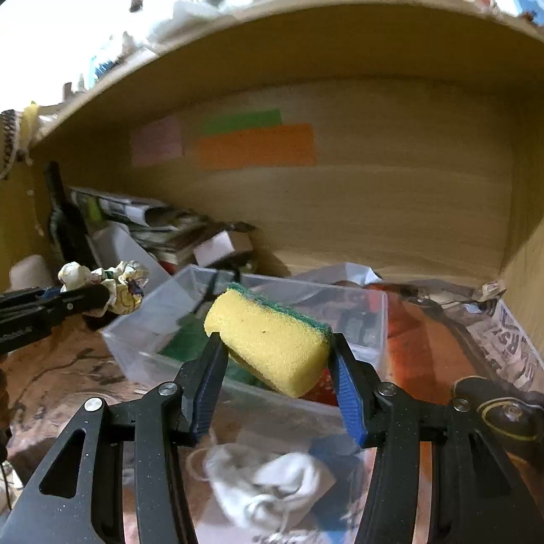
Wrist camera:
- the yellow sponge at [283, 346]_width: 33 millimeters.
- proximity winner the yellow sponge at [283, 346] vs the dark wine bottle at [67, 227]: The yellow sponge.
